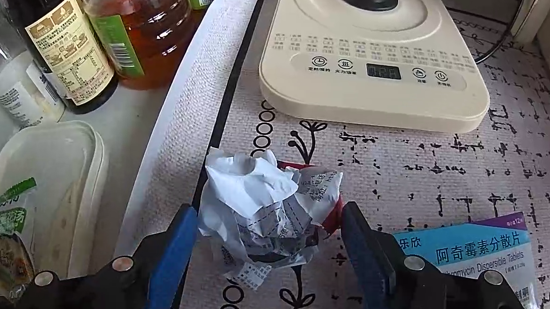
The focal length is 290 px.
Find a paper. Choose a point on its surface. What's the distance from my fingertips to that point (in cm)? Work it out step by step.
Where the fingertips would meet: pixel (266, 210), depth ≈ 13.1 cm
Paper: pixel (263, 214), depth ≈ 11.7 cm
Forward = object depth − fingertip depth = 11.7 − 13.1 = -1.4 cm
Right of the fingertips ≈ -0.1 cm
Down from the fingertips ≈ -0.2 cm
Total distance = √(forward² + right² + down²) = √((-1.4)² + (-0.1)² + (-0.2)²) = 1.4 cm
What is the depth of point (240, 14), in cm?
25.9
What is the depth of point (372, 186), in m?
0.16
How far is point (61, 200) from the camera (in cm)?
15.4
